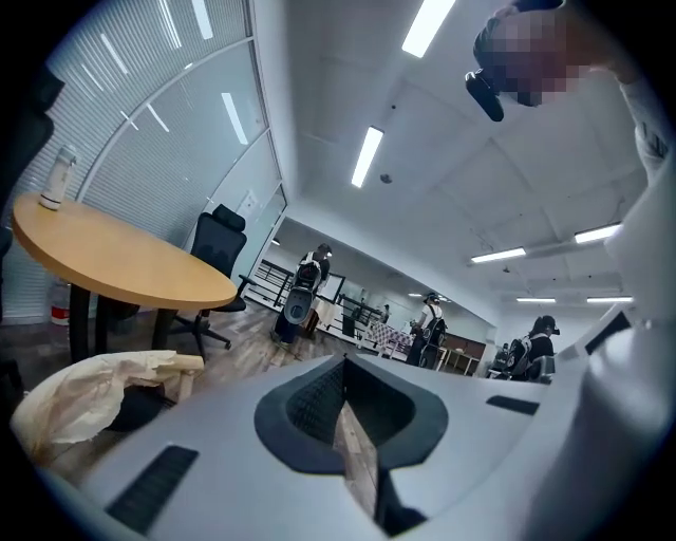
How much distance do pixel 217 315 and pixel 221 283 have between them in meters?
1.595

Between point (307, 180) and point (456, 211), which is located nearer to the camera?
point (456, 211)

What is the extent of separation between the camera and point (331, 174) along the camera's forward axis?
345.1 cm

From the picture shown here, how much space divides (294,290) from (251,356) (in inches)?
35.75

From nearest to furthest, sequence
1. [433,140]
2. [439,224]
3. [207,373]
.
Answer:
[207,373] → [433,140] → [439,224]

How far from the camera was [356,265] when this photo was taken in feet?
18.884

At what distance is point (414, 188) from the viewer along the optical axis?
300.1 cm

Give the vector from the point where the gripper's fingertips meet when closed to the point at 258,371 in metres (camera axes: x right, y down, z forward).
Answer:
(-0.710, 0.797, 1.044)

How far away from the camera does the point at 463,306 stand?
13.332 feet

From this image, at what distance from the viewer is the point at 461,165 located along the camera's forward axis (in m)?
2.007

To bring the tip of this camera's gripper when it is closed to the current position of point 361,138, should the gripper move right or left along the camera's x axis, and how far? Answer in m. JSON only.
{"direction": "right", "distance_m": 0.388}

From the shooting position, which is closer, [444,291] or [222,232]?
[222,232]

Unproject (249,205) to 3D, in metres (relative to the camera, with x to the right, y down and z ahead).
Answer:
(-1.294, -0.973, 2.012)

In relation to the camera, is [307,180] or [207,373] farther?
[307,180]

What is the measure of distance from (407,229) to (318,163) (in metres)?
2.756

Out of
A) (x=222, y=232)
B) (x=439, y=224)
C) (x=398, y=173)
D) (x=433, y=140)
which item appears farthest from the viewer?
(x=439, y=224)

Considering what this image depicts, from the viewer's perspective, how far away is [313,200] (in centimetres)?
365.1

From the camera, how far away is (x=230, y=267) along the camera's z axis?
4.470 ft

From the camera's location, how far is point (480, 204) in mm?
2445

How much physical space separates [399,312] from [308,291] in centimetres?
455.6

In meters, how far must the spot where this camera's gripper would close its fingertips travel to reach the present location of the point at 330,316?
2.445

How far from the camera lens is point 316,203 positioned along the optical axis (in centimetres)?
365.5

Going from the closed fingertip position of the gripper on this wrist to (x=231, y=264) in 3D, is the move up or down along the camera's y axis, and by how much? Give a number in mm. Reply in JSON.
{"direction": "up", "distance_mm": 134}

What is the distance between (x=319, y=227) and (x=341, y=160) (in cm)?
157.3

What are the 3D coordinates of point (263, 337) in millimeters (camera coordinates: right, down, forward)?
(-978, 832, 1847)

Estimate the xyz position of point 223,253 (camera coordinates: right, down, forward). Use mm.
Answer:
(-1085, -186, 1286)

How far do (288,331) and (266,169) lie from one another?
2.301 meters
